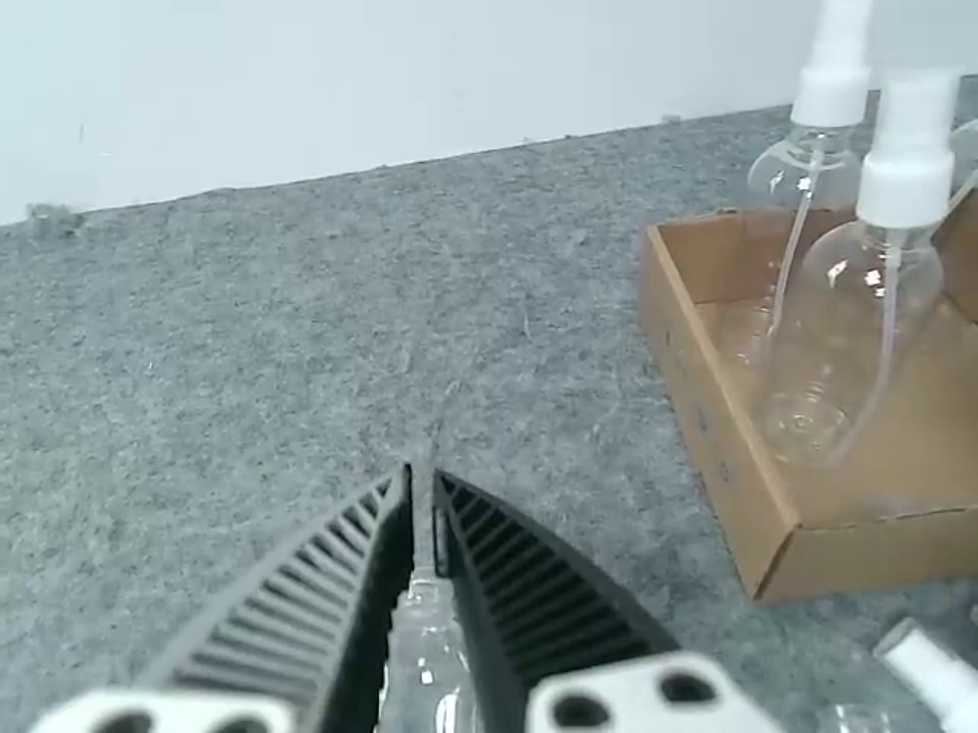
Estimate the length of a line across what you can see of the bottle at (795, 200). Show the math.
Real size ≈ 16.0 cm
Edges: (729, 357), (867, 33)
Size in pixels = √((867 - 729)² + (357 - 33)²) = 352 px
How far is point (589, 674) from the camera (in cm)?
8.0
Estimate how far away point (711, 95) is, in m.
0.55
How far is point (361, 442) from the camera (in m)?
0.35
